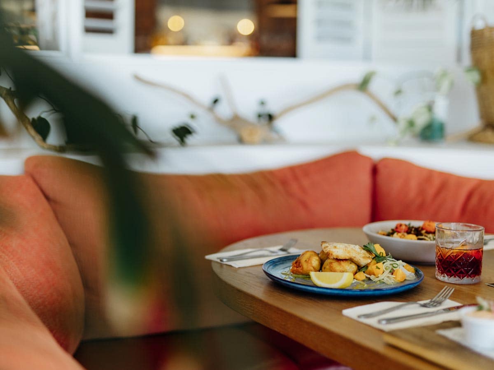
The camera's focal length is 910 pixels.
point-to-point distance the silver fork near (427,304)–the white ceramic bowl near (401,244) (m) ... 0.28
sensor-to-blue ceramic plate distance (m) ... 1.48
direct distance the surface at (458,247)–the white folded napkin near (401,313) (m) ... 0.25
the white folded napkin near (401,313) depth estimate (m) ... 1.36
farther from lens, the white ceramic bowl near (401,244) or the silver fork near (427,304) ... white ceramic bowl
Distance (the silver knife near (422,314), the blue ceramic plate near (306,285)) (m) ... 0.21
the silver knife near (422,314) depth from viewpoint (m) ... 1.35
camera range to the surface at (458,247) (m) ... 1.56
